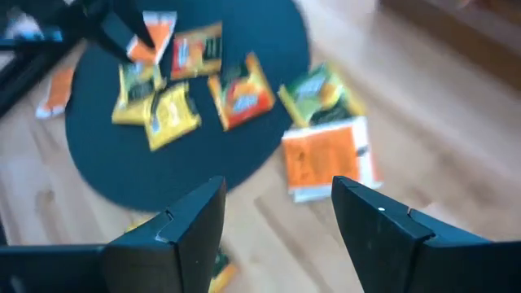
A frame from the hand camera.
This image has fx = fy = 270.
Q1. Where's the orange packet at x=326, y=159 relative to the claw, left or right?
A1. right

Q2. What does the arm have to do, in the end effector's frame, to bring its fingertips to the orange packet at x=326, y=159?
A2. 0.055 m right / 0.050 m down / 0.145 m forward

